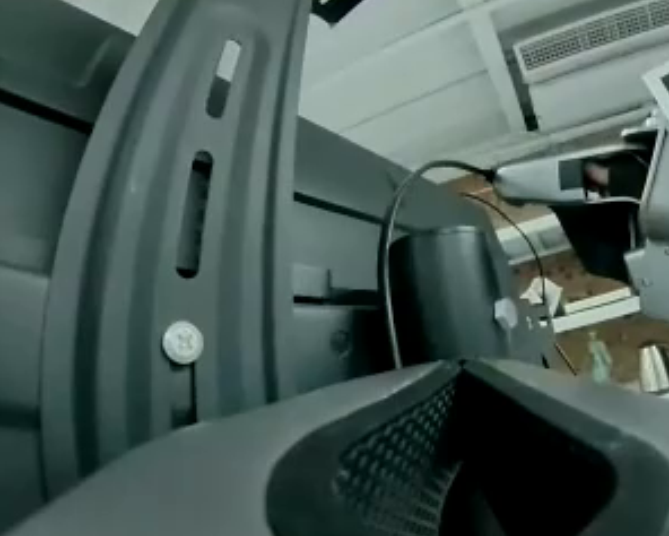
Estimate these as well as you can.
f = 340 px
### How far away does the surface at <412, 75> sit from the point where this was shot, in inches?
Looks like 69in.

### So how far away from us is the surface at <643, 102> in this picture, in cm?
Maybe 135cm.

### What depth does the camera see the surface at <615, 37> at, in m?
The camera is 1.02m from the surface at <615, 37>.

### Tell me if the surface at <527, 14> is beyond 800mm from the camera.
yes

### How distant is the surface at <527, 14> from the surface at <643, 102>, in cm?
About 97cm.

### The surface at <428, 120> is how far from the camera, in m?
Roughly 2.12m.

